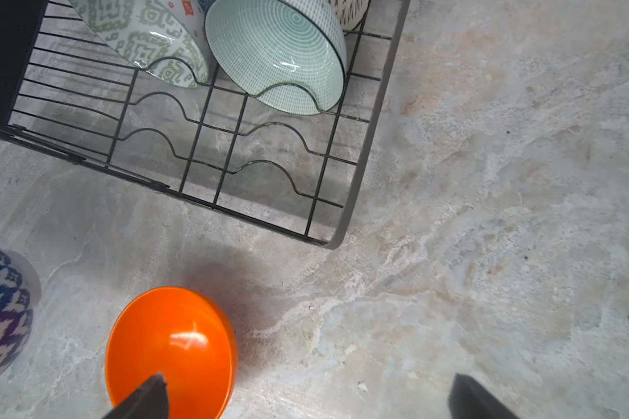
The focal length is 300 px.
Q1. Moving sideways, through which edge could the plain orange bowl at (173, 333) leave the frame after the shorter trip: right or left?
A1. left

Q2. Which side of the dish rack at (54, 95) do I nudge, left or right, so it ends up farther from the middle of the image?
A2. right

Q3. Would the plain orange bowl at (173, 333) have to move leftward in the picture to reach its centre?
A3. no

